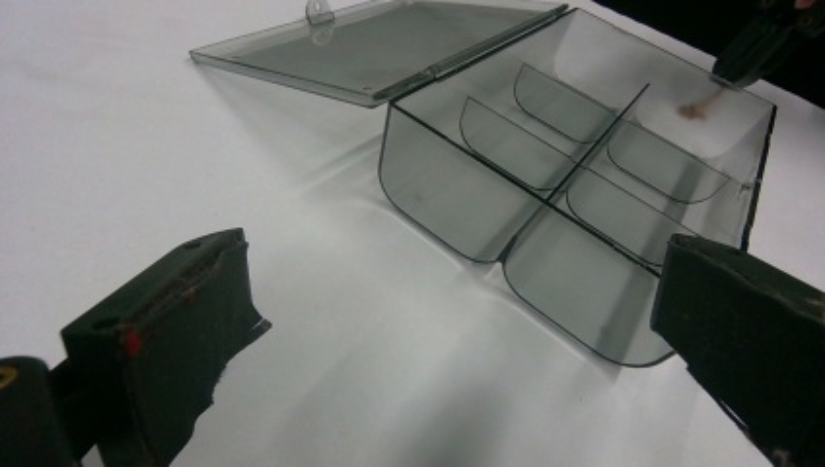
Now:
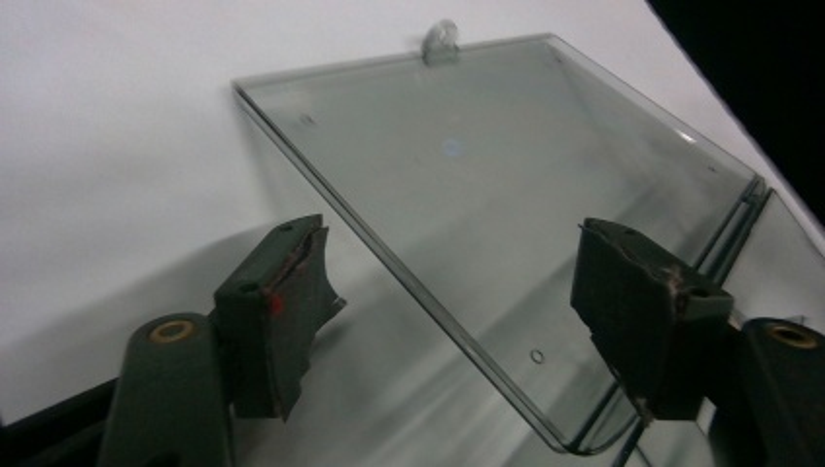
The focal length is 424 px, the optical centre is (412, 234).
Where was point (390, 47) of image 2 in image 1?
[284, 20]
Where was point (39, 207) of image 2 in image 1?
[103, 109]
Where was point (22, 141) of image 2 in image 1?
[88, 88]
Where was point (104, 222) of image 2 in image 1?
[134, 110]
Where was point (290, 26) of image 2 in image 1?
[217, 23]
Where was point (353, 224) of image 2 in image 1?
[275, 96]
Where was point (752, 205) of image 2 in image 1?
[543, 13]
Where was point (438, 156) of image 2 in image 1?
[328, 62]
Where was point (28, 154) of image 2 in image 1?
[92, 92]
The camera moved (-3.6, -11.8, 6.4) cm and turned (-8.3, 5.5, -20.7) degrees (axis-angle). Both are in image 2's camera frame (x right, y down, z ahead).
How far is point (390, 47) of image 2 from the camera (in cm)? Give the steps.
In image 1: (284, 20)
Lens distortion: small
Corrected for the turn = (284, 20) rotated by (8.3, -5.5, 20.7) degrees = (332, -115)
Shift in y = -115 - 47 = -162 px
Pixels from centre = -115 - 234 = -349 px
Depth = (focal length · move down - pixels from centre · move ahead) / shift = (424 · (-11.8) - (-349) · 6.4) / (-162) = (-5003.2 - (-2233.6)) / (-162) = -2769.6 / (-162) = 17.1 cm
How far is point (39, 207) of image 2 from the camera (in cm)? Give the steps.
In image 1: (103, 109)
Lens distortion: small
Corrected for the turn = (103, 109) rotated by (8.3, -5.5, 20.7) degrees = (97, -102)
Shift in y = -102 - 207 = -309 px
Pixels from centre = -102 - 234 = -336 px
Depth = (focal length · move down - pixels from centre · move ahead) / shift = (424 · (-11.8) - (-336) · 6.4) / (-309) = (-5003.2 - (-2150.4)) / (-309) = -2852.8 / (-309) = 9.2 cm
